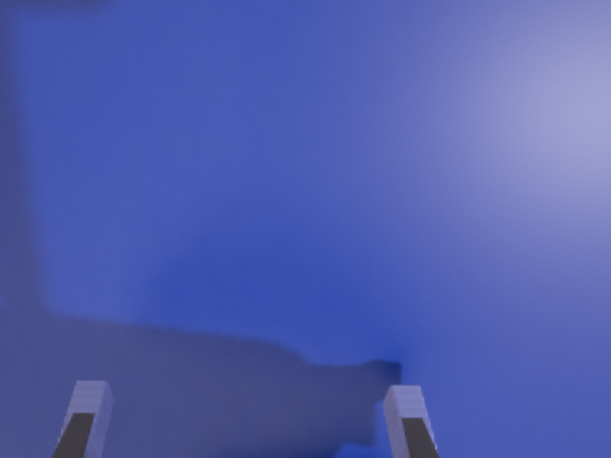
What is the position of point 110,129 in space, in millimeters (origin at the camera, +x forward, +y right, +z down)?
(120, -51, -26)

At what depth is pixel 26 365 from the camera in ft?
0.503

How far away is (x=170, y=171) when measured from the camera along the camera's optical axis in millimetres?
124

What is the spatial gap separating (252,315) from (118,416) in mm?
67

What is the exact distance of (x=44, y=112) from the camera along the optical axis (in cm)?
12.0

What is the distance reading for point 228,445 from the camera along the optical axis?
159mm

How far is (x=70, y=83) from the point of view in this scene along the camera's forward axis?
116 mm

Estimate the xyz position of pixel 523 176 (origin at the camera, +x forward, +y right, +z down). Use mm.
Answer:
(118, 50, -12)

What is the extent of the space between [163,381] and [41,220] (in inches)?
2.50

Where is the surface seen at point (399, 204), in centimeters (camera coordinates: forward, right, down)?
(12.3, 2.3, -0.6)

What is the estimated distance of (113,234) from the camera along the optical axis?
0.132 meters

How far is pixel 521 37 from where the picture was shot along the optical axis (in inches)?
4.22

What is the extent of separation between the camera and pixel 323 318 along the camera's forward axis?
0.137 meters

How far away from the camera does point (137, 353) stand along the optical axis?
5.81 inches

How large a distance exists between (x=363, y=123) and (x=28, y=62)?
0.278 feet
